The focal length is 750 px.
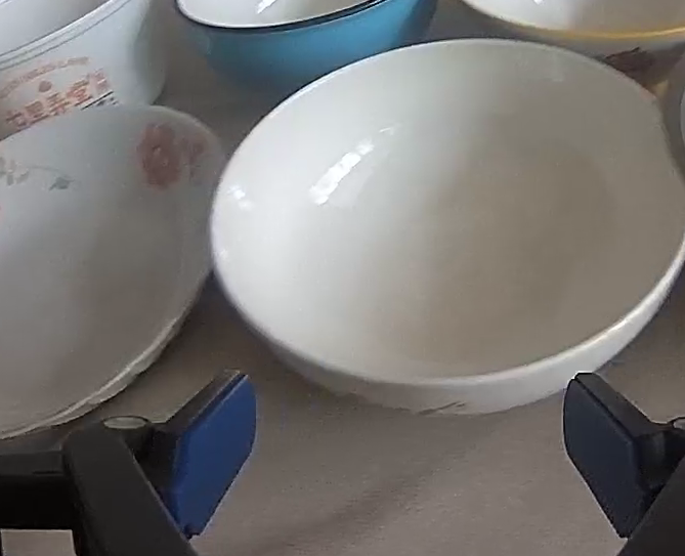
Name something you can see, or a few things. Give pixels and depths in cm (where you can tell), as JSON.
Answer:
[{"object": "flowered plate", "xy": [48, 253], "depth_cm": 35.0}, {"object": "blue bowl", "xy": [309, 7]}, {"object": "large white bowl", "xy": [447, 212], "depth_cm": 30.5}, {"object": "white plastic tub", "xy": [58, 48], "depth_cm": 35.3}]

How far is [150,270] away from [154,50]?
0.154 metres

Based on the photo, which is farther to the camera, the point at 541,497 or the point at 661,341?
the point at 661,341

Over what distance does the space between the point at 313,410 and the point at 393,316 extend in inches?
1.86

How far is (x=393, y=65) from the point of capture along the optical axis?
301 millimetres

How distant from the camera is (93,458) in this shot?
85mm

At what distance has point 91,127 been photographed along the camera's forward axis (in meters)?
0.365

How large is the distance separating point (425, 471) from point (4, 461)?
17.8cm

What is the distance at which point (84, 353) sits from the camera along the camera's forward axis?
305mm

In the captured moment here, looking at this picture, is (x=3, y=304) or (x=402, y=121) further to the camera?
(x=3, y=304)

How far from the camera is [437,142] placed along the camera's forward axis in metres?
0.301

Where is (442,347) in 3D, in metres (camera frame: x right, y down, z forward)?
(0.036, 0.025, 0.274)

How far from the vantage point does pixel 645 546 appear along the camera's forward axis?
6.6 centimetres

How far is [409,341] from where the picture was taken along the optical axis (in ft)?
0.914

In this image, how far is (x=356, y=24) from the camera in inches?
12.70

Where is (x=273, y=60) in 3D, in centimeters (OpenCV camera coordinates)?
(-3.2, -9.8, 33.7)

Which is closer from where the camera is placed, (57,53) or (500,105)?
(500,105)

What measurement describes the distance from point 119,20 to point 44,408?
0.201 metres
